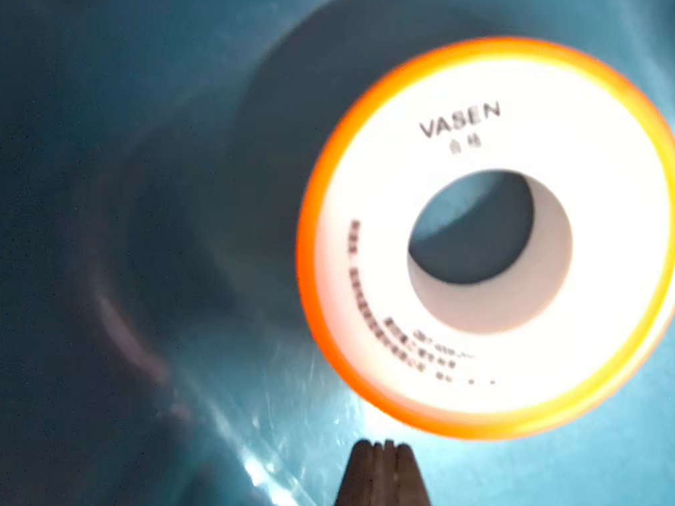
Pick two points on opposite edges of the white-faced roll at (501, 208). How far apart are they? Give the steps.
Actual size: about 6.7 cm
Edge pixels: (453, 436), (537, 42)
Size in the image = sqrt((537 - 453)^2 + (436 - 42)^2) = 403 px
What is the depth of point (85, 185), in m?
0.094
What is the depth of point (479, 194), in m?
0.098
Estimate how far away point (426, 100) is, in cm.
6.8
